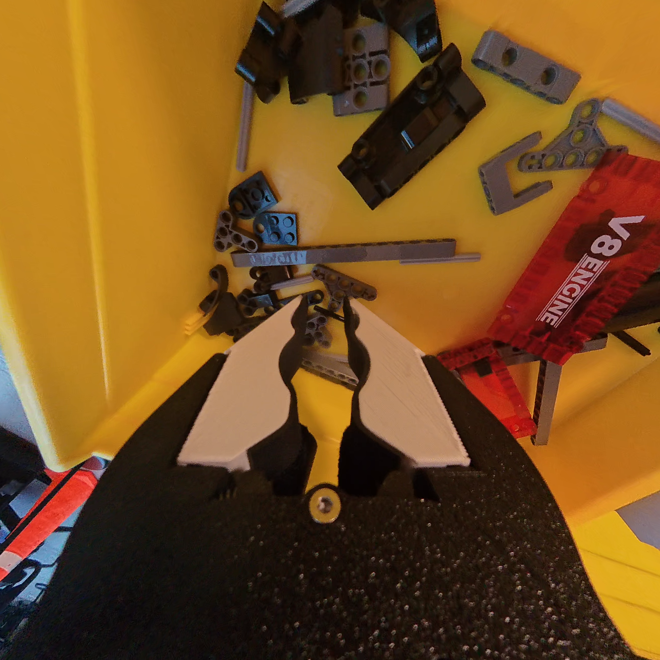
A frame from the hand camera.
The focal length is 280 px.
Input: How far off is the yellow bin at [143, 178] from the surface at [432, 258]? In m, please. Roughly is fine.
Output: approximately 0.13 m
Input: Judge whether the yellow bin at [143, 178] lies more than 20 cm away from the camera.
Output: no
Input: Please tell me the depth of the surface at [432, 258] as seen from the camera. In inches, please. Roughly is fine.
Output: approximately 6 in
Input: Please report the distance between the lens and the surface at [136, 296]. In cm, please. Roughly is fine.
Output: approximately 11 cm
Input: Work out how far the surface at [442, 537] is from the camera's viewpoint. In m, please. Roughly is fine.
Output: approximately 0.05 m
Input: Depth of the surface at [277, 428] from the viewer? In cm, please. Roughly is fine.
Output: approximately 7 cm
